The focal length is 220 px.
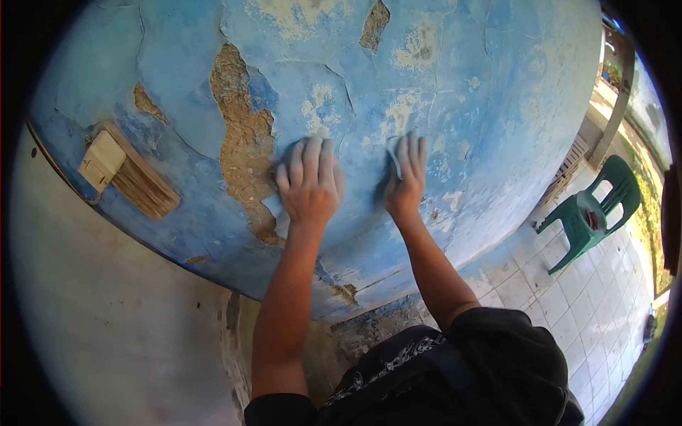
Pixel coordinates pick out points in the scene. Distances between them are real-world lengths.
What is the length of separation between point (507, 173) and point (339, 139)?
631 mm

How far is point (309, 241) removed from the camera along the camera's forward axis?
34.5cm

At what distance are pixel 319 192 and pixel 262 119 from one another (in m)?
0.132

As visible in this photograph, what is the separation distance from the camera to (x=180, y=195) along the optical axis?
278 millimetres

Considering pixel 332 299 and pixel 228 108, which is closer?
pixel 228 108

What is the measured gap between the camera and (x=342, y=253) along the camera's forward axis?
608 mm

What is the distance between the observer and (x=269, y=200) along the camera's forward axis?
35.9cm

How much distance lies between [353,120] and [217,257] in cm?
40.6

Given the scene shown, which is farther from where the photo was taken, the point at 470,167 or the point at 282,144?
the point at 470,167

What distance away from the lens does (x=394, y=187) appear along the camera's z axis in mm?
394

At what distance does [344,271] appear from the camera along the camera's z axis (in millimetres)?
707

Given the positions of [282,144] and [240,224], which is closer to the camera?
[282,144]

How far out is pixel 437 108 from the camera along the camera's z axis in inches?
12.39

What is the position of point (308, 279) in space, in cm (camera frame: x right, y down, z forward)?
(-6.1, 9.9, 34.8)

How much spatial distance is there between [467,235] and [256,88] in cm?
96.1

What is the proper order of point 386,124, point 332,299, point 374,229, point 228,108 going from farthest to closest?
point 332,299 > point 374,229 > point 386,124 > point 228,108

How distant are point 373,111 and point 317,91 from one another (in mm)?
92

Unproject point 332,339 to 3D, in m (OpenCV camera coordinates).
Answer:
(-0.090, 0.823, 1.335)

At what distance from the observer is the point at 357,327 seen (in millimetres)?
1405

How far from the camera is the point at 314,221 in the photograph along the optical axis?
1.121 feet

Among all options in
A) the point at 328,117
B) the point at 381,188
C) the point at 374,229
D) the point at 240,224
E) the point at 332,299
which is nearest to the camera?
the point at 328,117

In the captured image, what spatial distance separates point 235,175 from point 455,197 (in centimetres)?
55.5

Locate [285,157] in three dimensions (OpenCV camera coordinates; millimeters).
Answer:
(-87, -90, 302)
